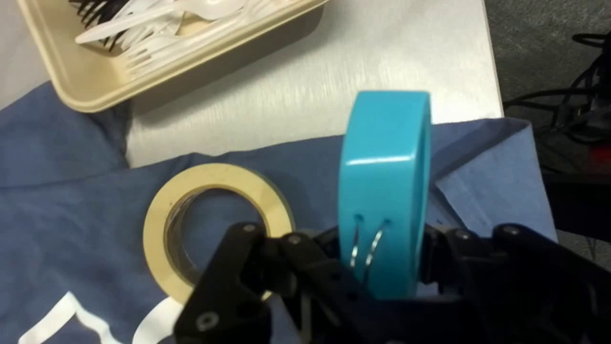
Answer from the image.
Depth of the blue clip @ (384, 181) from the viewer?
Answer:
11.4 cm.
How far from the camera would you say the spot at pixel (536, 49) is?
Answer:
98.9 cm.
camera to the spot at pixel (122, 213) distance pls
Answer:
27.7 cm.
